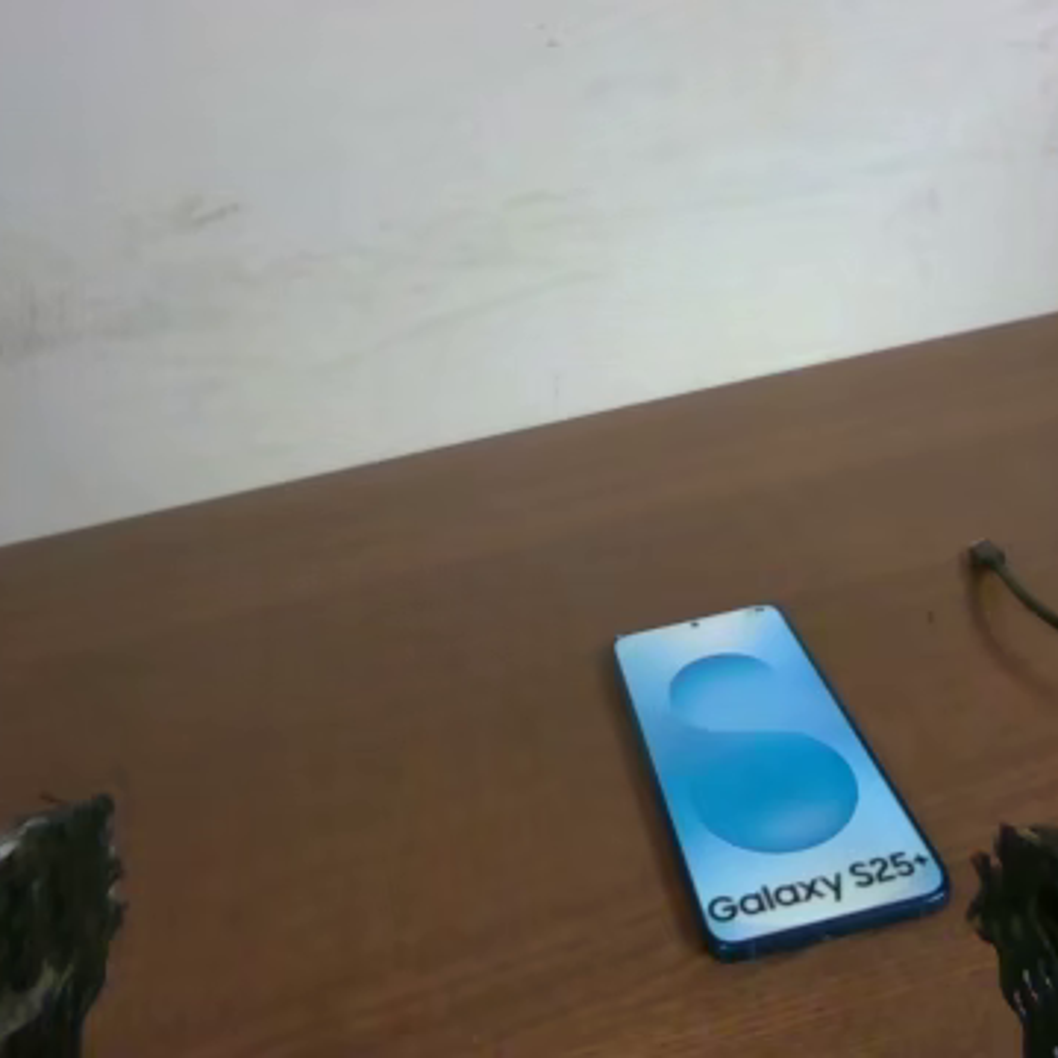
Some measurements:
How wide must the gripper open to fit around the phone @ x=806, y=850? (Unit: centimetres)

7 centimeters

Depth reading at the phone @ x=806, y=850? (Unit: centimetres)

30 centimeters

